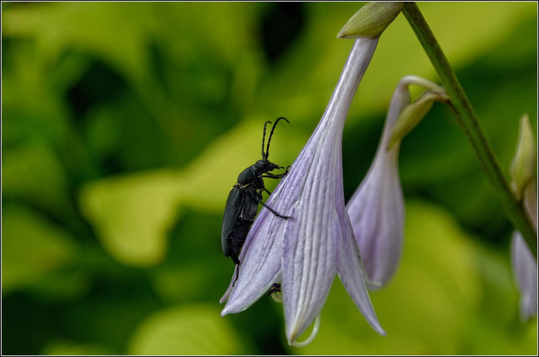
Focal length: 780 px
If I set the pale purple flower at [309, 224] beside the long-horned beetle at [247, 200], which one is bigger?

the pale purple flower

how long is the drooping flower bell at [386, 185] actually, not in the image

4.1 centimeters

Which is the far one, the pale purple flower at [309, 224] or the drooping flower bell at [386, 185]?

the drooping flower bell

